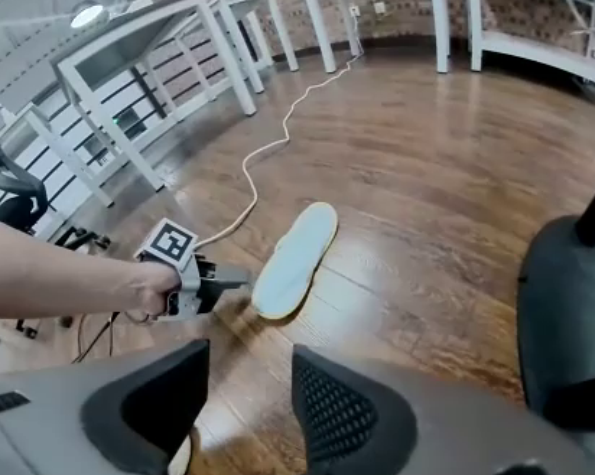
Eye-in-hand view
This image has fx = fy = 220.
The image puts the slipper @ (296, 260) at a depth of nineteen inches.
The direct distance between the slipper @ (296, 260) and the point at (357, 204) works out to nine inches.
The point at (415, 98) has a depth from the camera of thirty-three inches.
